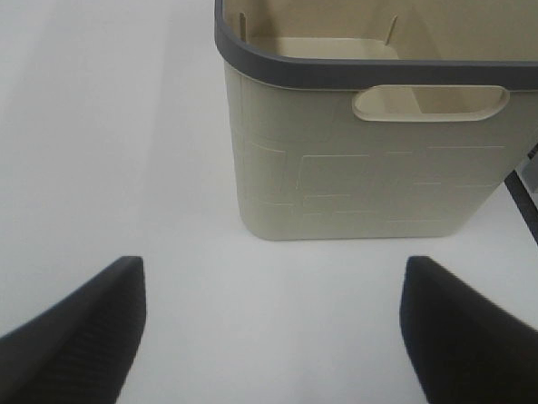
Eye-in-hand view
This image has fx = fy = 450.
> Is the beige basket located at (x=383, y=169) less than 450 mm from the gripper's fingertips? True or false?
true
